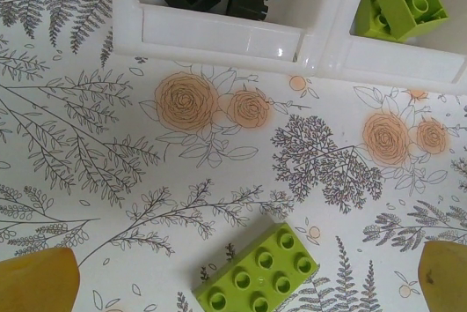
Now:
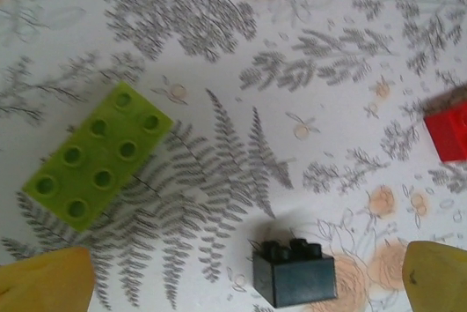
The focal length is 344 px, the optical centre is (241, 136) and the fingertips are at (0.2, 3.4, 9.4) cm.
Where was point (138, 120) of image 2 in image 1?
[296, 261]
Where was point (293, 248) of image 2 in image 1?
out of view
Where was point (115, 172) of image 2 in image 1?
[270, 302]
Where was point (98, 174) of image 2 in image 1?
[258, 302]
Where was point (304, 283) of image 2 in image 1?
out of view
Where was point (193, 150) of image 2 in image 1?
[317, 287]
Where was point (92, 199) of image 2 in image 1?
out of view
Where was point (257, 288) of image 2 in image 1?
out of view
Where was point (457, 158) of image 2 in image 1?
out of view
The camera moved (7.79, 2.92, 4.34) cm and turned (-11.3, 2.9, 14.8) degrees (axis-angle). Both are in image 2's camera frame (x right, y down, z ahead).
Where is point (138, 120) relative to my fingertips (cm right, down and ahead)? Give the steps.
In image 1: (296, 261)
Lens distortion: small
Corrected for the turn = (296, 261) rotated by (11.3, -2.9, -14.8) degrees = (296, 174)
Disparity in x = 296 − 138 = 158 px
Pixels from centre = 296 − 241 = 55 px
Depth = (focal length × move right − pixels from centre × move ahead) ÷ disparity = (344 × 7.79 − 55 × 4.34) ÷ 158 = (2679.76 − 238.7) ÷ 158 = 2441.06 ÷ 158 = 15.4 cm
Right of the camera = (x − centre x) × depth ÷ focal length = (138 − 241) × 15.4 ÷ 344 = -4.6 cm
Down from the camera = (y − centre y) × depth ÷ focal length = (120 − 136) × 15.4 ÷ 344 = -0.7 cm
Offset = (right, down, depth) − fingertips = (-4.6, -0.7, 15.4) − (0.2, 3.4, 9.4) = (-4.8, -4.1, 6.0) cm
Between the fingers? no
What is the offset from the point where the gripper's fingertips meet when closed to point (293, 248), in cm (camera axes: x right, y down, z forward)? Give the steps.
In image 1: out of view, so can't triangulate
Estimated depth ≈ 17.6 cm
Right of the camera = (x − centre x) × depth ÷ focal length = (293 − 241) × 17.6 ÷ 344 = 2.7 cm
Down from the camera = (y − centre y) × depth ÷ focal length = (248 − 136) × 17.6 ÷ 344 = 5.7 cm
Offset = (right, down, depth) − fingertips = (2.7, 5.7, 17.6) − (0.2, 3.4, 9.4) = (2.5, 2.3, 8.2) cm
Between the fingers? no
